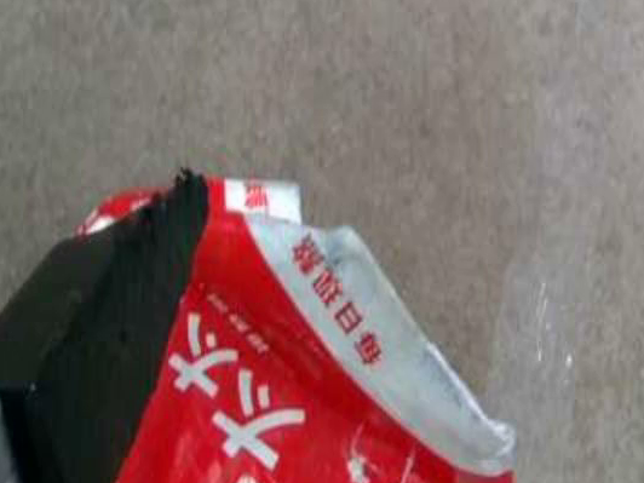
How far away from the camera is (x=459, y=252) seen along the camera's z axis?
0.812ft

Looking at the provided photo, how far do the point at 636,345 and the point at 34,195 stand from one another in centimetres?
26.0

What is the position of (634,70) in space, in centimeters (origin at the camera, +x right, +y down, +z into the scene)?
(17.7, -7.2, 31.0)

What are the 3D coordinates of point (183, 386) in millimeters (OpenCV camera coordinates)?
(-39, 31, 178)

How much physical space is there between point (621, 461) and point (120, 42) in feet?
0.815

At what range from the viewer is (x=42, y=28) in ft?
0.658

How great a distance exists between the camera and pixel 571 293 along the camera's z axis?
10.49 inches

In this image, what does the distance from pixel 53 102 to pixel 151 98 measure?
1.16 inches

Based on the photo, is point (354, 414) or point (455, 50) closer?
point (354, 414)

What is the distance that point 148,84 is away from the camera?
21.1 centimetres

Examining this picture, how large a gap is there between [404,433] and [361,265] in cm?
4.4

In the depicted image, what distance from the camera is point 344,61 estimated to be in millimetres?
241

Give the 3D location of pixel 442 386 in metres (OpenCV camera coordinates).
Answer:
(0.035, 0.031, 0.169)

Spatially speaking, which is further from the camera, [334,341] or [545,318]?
[545,318]

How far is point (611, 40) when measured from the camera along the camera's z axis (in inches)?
12.07

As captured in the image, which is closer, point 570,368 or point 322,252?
point 322,252

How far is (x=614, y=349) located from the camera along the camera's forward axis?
27.0 centimetres

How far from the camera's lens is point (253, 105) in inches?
8.80

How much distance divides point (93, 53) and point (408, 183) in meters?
0.121

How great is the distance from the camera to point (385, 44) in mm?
250

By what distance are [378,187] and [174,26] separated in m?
0.088
